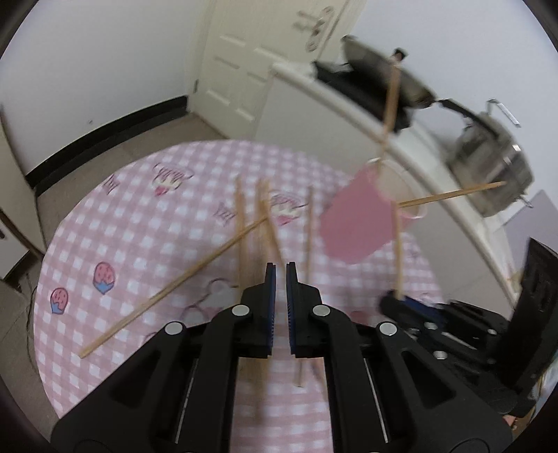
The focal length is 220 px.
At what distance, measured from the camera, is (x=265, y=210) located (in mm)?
256

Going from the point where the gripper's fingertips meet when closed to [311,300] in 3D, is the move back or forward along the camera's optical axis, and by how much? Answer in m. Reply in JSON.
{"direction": "back", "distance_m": 0.043}

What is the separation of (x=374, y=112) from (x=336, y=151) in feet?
0.436

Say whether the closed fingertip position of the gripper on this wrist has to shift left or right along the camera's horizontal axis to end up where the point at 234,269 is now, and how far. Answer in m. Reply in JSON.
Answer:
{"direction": "left", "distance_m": 0.046}

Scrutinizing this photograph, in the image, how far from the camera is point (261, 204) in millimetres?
263

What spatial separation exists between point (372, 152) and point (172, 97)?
1.542 meters

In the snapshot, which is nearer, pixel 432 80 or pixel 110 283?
pixel 110 283

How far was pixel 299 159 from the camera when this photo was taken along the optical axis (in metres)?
0.342

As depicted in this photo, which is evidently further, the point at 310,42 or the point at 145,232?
the point at 310,42

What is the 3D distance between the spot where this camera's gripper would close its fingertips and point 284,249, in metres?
0.109

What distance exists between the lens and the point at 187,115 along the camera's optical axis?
1432 mm

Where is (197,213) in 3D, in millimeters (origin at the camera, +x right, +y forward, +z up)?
(-93, 228, 2)

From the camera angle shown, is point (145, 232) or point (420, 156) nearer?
point (145, 232)

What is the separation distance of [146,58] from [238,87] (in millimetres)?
664

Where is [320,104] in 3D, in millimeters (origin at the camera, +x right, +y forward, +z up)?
(87, 431, 247)

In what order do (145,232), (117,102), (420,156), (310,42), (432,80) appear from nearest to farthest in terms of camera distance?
(145,232), (420,156), (432,80), (310,42), (117,102)

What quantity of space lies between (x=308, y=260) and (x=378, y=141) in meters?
0.312

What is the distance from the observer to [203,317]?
0.553ft

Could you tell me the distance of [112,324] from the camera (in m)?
0.129

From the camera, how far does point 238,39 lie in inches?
35.91

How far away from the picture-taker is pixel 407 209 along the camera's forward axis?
0.211 meters

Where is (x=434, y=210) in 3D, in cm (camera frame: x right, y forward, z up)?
(34.2, 39.3, 0.9)

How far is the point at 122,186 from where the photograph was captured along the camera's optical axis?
209 millimetres

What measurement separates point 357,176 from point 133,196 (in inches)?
9.86

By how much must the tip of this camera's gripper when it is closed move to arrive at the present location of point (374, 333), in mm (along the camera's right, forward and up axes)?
(35, -64, -10)

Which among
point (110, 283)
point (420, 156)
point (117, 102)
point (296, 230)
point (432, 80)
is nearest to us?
point (110, 283)

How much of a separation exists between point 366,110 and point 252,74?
0.870 meters
